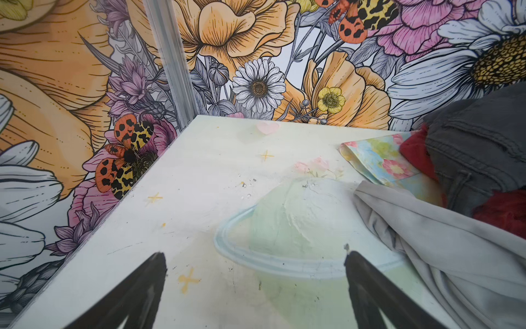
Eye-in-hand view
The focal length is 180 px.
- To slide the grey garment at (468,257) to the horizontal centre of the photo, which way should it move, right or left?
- Left
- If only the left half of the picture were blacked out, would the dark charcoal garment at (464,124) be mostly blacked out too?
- No
